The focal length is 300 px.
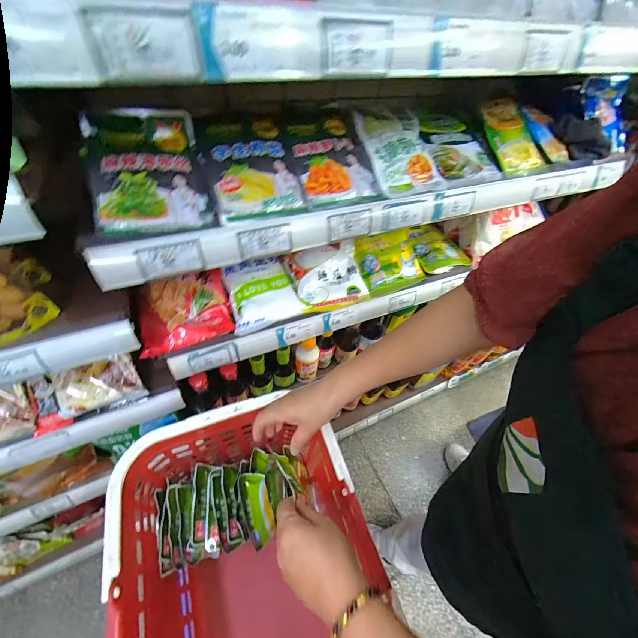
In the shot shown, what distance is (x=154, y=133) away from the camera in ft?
1.120

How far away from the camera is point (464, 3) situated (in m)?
0.268

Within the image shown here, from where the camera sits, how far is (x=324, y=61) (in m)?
0.238

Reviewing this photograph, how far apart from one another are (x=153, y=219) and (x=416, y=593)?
1185 mm

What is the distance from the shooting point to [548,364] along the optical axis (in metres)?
0.241

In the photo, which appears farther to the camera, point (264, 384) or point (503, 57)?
point (264, 384)

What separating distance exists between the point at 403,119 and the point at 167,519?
695 mm

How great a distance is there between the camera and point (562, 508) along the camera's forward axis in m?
0.199

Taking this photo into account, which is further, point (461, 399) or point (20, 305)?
point (461, 399)

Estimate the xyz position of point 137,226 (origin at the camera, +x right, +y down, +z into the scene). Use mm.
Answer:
(-187, -95, 305)

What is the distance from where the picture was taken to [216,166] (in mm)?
353

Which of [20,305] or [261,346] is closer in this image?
[20,305]

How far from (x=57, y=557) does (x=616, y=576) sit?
3.758 ft

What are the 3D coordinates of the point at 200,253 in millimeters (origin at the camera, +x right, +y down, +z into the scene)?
(-132, -73, 331)

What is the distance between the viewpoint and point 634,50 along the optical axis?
1.217 ft

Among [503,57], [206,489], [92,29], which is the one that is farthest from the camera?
[206,489]

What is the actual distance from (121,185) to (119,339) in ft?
0.584

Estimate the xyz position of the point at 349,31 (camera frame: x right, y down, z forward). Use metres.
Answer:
(0.024, -0.230, 0.238)

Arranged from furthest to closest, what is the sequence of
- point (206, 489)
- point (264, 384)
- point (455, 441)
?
1. point (455, 441)
2. point (264, 384)
3. point (206, 489)

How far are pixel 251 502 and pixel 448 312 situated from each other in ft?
1.409

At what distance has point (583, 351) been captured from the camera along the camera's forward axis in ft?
0.676

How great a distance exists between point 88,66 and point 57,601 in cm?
126.1

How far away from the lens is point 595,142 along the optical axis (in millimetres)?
531
